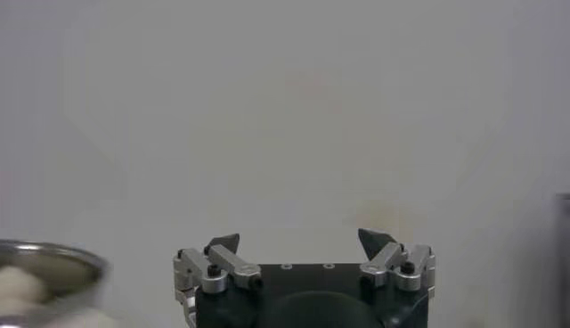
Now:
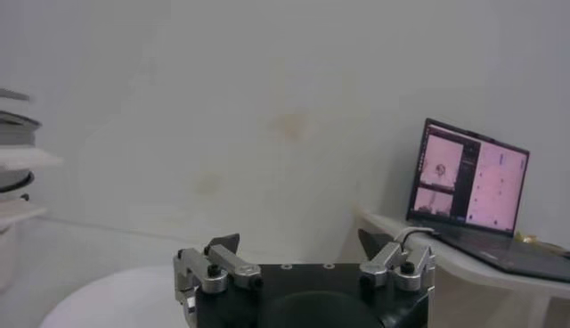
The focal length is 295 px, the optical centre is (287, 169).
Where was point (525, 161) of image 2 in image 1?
out of view
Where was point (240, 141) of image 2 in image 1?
[324, 243]
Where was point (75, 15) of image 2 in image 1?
[161, 139]
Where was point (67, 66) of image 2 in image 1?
[154, 186]
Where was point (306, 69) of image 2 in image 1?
[392, 152]
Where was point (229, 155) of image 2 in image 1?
[313, 260]
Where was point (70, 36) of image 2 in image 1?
[157, 159]
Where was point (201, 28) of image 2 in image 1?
[273, 129]
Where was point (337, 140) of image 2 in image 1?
[444, 230]
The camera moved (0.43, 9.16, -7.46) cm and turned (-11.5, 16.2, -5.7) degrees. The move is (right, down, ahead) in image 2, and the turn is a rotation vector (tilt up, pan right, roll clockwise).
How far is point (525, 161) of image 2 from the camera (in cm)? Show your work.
In image 1: out of view, so can't triangulate
Depth ~ 80.2 cm
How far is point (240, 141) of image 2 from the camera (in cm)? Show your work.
In image 1: (324, 243)
Lens distortion: small
Without the rotation = (324, 243) rotated by (11.5, -16.2, 5.7) degrees = (236, 181)
Disparity in y = 181 - 141 = 40 px
Pixels from centre = 181 - 169 = 12 px
Depth = (focal length * move down - pixels from centre * move ahead) / disparity = (295 * 9.16 - 12 * (-7.46)) / 40 = (2702.2 - (-89.52)) / 40 = 2791.72 / 40 = 69.8 cm
